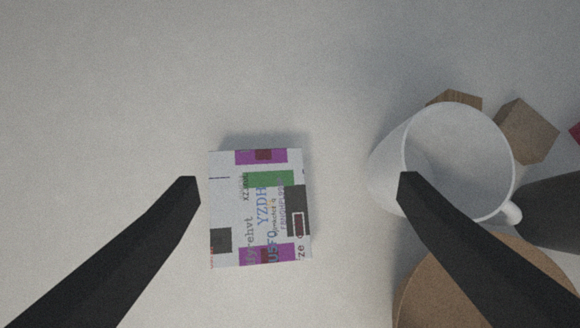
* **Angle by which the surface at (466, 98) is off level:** 0°
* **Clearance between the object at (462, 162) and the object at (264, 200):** 6.1 cm
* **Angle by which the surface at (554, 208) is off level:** 85°
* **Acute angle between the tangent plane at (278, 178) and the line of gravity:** 90°
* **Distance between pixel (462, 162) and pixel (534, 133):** 10.9 cm
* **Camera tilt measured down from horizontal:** 76°
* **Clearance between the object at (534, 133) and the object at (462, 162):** 7.4 cm
